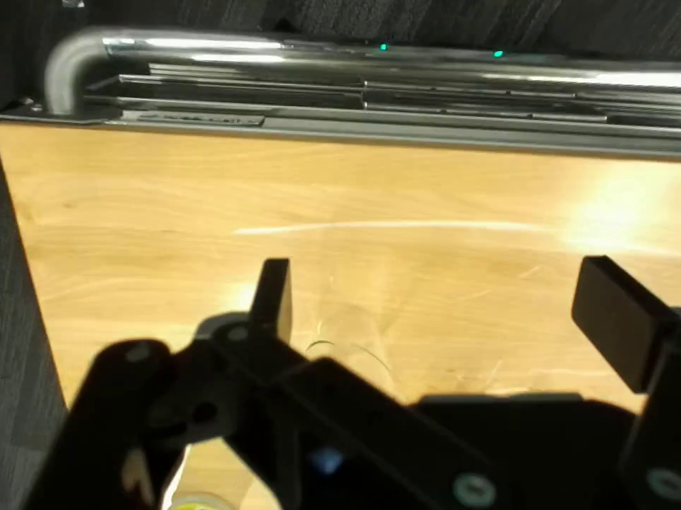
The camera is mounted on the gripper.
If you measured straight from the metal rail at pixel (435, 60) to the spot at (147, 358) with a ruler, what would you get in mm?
307 mm
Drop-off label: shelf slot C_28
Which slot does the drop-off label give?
Shelf slot C_28
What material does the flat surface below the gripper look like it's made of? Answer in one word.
Wood
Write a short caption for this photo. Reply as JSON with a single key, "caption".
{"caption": "A black gripper reaching over a glossy wooden surface with a shiny metal rail along its far side"}
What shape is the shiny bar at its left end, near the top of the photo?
A rounded tube that bends
